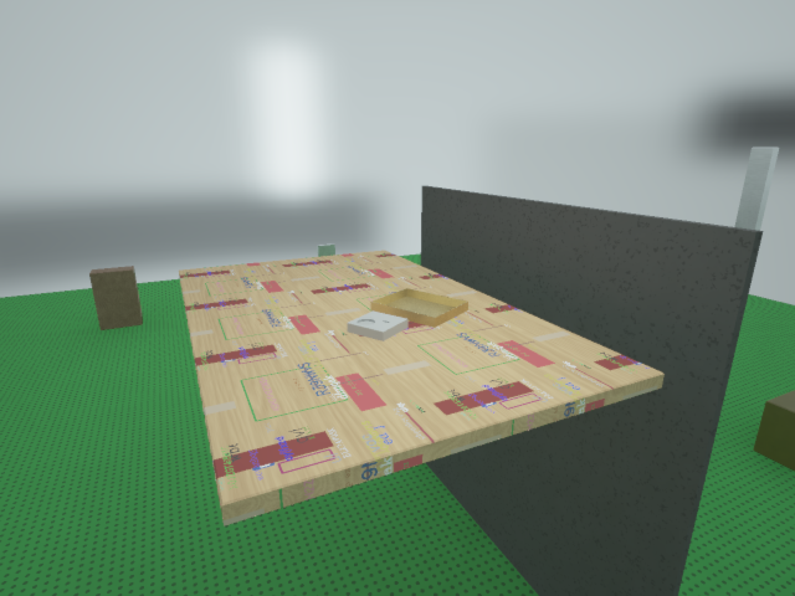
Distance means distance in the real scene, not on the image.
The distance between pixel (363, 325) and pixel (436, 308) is 0.229 metres.
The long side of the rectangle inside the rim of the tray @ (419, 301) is 0.174 metres.
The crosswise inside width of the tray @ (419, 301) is 0.137 metres.
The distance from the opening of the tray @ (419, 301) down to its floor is 0.021 metres.
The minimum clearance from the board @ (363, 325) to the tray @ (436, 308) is 0.035 metres.
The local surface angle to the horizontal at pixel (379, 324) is 3 degrees.
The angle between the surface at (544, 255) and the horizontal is 90 degrees.
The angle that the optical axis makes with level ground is 17 degrees.
